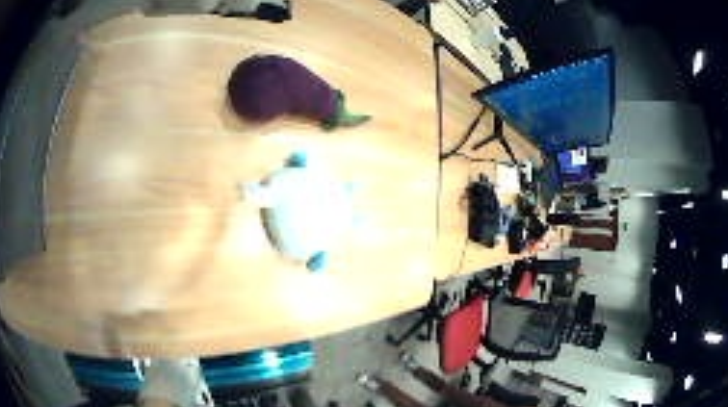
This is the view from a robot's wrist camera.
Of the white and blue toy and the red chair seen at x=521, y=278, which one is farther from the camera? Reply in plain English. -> Ranking the red chair seen at x=521, y=278 and the white and blue toy by depth, the farther comes out as the red chair.
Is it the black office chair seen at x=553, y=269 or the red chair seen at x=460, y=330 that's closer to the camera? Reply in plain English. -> In the depth comparison of the black office chair seen at x=553, y=269 and the red chair seen at x=460, y=330, the closer one is the red chair.
